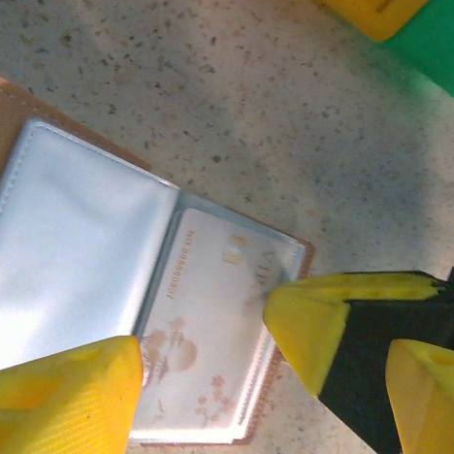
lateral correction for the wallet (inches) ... 2.4 left
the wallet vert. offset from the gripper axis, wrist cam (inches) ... 0.3 up
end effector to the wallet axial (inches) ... 1.4
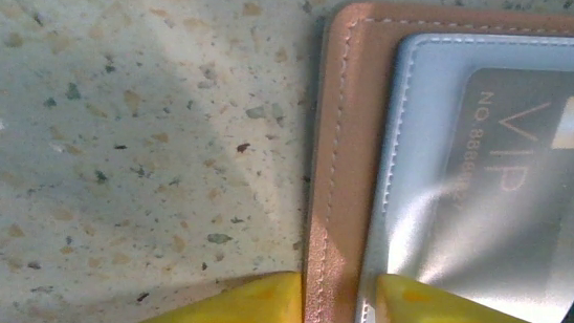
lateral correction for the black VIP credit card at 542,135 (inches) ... 1.7 right
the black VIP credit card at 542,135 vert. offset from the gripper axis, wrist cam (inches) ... 1.4 up
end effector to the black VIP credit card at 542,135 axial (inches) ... 0.4
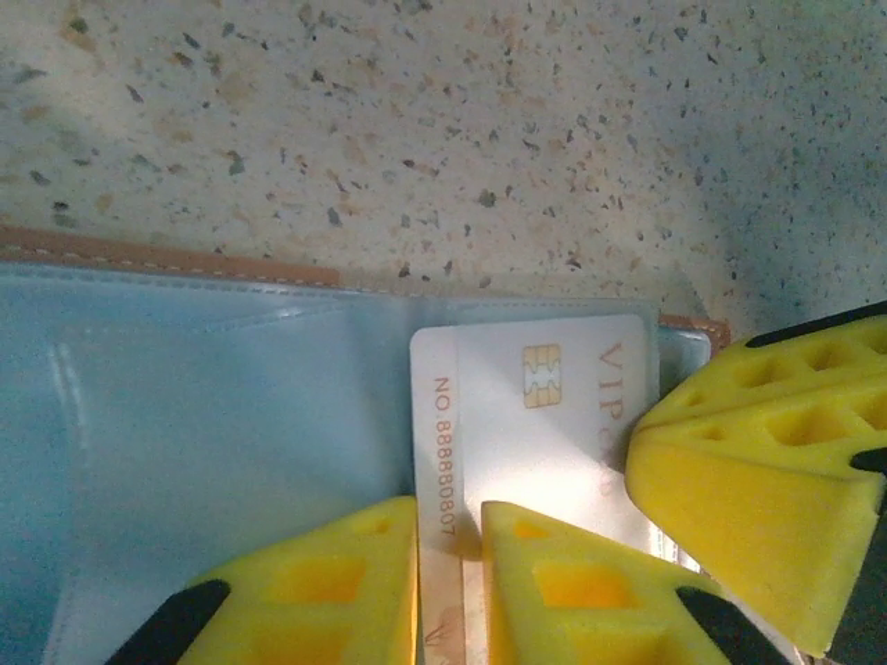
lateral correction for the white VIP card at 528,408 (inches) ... 0.5 right
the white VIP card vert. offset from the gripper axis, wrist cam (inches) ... 0.6 up
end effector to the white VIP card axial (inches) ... 0.5
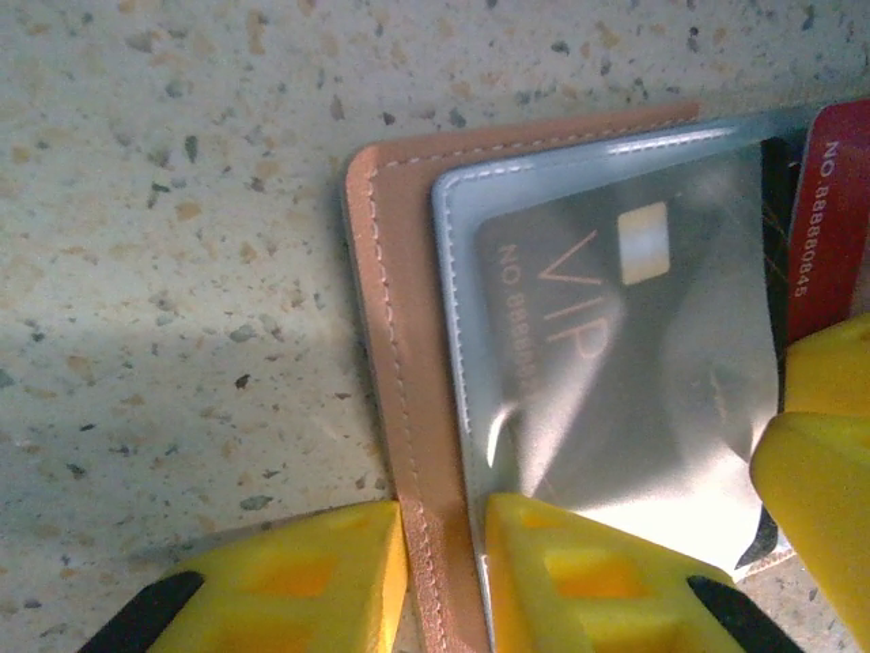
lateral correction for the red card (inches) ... 2.6 right
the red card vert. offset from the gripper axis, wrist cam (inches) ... 2.0 up
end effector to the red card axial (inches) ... 0.8
